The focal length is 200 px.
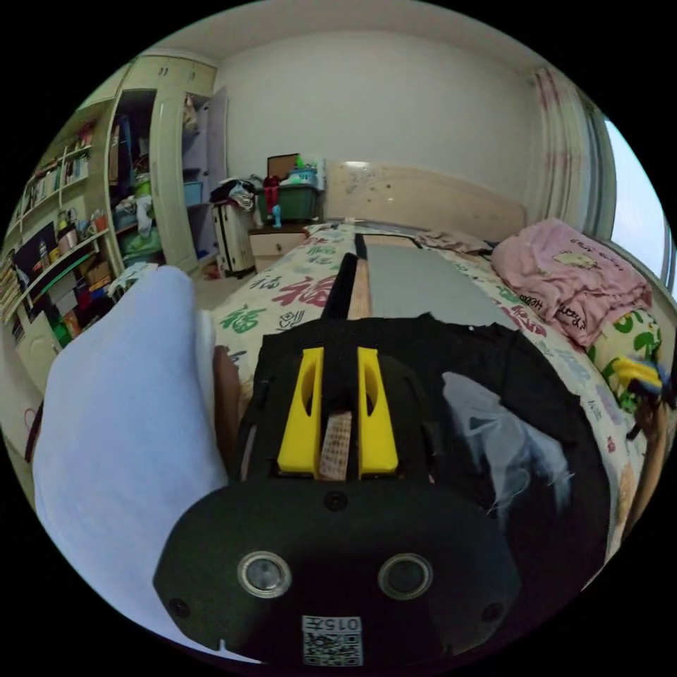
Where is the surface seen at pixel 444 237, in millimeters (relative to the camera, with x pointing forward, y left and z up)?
(1661, -1043, 1091)

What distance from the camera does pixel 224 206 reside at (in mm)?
1837

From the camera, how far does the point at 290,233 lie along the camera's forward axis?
1.82 meters

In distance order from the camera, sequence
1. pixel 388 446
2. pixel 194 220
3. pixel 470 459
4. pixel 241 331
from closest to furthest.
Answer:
1. pixel 388 446
2. pixel 470 459
3. pixel 241 331
4. pixel 194 220

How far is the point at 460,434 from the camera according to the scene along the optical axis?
0.32 metres

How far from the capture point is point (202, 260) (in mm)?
2723

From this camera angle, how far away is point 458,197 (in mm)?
1794

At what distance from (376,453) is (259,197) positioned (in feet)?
9.19

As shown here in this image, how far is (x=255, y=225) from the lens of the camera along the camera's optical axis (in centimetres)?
219.0

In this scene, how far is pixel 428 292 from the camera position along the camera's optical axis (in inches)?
30.98

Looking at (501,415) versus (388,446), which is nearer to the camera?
(388,446)

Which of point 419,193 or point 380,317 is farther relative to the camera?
point 419,193

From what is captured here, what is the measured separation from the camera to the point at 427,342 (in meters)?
0.50

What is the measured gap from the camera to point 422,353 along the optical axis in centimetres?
47.5

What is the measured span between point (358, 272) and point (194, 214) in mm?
3523

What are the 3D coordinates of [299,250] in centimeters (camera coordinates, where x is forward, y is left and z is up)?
(126.8, 29.1, 66.0)

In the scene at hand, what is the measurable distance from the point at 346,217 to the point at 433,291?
199.9 cm

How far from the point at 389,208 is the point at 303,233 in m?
1.19

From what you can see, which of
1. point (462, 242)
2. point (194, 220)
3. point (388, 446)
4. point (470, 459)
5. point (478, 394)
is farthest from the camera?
point (194, 220)

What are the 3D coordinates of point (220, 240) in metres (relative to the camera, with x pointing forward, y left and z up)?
(2.181, 1.653, 1.441)

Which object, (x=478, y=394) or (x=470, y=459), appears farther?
(x=478, y=394)

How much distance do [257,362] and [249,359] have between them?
30 mm

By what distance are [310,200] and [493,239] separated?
8.002 feet
